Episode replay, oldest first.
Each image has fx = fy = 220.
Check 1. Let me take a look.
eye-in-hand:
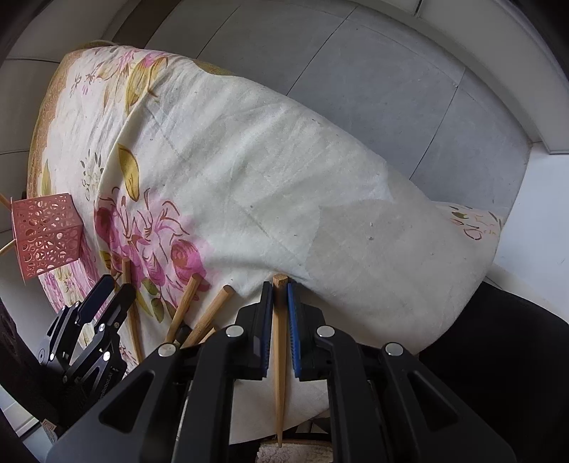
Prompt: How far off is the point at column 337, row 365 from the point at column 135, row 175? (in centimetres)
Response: Approx. 17.9 cm

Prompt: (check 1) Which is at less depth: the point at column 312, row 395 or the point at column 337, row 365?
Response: The point at column 337, row 365

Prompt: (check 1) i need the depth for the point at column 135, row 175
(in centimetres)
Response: Approx. 14.1 cm

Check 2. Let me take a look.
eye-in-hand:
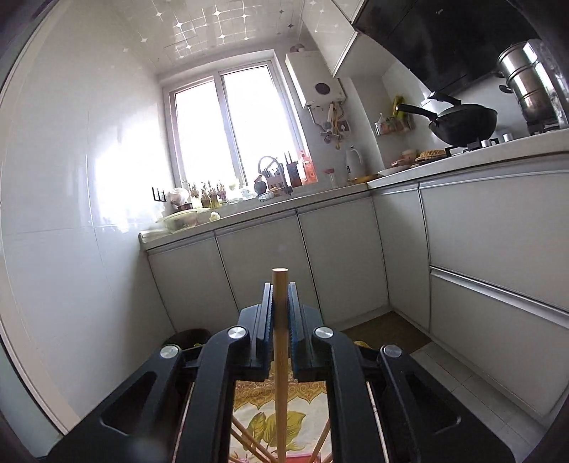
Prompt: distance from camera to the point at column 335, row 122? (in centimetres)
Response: Approx. 147.5 cm

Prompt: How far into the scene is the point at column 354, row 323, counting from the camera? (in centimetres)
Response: Approx. 111.5 cm

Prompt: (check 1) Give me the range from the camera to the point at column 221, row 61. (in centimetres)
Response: Approx. 39.8 cm

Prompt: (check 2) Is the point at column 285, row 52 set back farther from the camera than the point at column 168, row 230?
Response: Yes

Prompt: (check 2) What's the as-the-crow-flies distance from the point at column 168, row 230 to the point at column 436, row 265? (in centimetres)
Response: Approx. 139.1 cm

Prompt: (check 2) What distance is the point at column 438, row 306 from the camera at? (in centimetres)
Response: Approx. 66.8 cm

